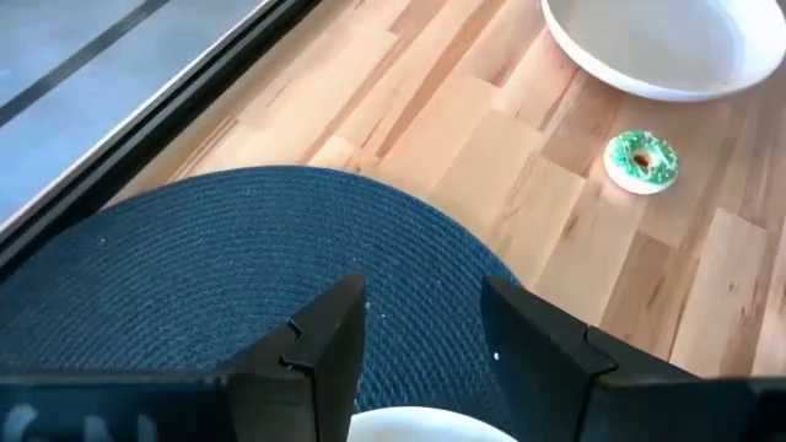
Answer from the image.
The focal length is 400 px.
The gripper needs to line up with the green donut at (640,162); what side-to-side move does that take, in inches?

The side offset from the fingertips to the green donut at (640,162) works out to 6.5 in to the right.

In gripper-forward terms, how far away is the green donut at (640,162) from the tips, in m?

To be level with the green donut at (640,162), the gripper must still advance 0.187 m.

